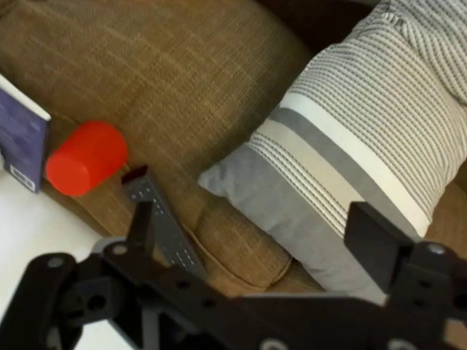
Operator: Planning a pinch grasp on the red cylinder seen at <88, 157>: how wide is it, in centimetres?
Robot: approx. 6.6 cm
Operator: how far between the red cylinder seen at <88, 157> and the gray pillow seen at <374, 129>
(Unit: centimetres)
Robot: approx. 34.1 cm
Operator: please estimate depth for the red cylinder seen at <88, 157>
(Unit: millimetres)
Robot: approx. 424 mm
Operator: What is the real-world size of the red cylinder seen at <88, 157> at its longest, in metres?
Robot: approx. 0.105 m
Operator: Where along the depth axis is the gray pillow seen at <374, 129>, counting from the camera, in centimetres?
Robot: approx. 42.5 cm
